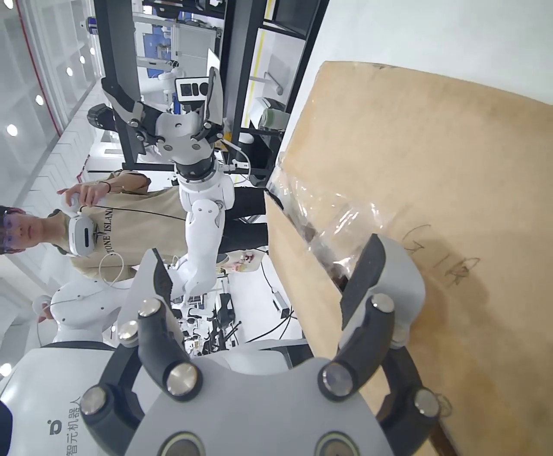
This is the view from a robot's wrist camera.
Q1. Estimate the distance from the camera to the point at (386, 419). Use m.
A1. 0.059 metres.

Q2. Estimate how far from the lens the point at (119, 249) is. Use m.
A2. 0.783 metres.

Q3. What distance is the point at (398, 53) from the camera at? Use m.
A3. 0.264 metres.

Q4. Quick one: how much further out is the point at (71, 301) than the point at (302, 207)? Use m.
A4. 0.227 metres.

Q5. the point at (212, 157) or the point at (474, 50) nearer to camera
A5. The point at (474, 50).

